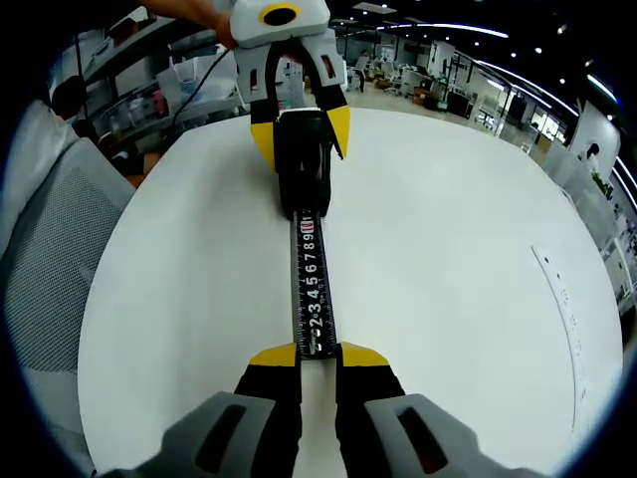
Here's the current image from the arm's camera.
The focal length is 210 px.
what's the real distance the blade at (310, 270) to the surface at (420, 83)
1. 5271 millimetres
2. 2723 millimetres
1.
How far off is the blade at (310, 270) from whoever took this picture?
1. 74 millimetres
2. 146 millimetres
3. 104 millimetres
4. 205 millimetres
2.
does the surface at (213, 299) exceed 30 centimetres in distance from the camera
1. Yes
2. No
2.
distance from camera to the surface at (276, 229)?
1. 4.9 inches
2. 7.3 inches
2.
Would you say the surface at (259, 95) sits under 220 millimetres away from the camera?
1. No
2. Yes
2.
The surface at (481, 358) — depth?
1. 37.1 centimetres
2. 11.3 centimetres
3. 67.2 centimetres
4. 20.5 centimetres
2.
